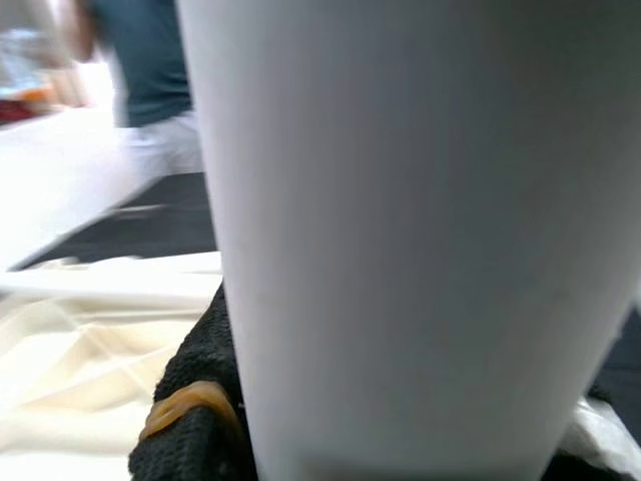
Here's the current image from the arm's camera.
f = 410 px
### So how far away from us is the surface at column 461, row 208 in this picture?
4.4 cm.

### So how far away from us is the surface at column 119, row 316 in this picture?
39.6 cm.

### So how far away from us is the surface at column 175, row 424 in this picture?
6.1 cm.

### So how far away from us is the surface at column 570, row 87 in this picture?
3.9 cm.

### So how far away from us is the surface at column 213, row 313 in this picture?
7.3 cm.

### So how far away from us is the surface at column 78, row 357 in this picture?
37.5 cm.

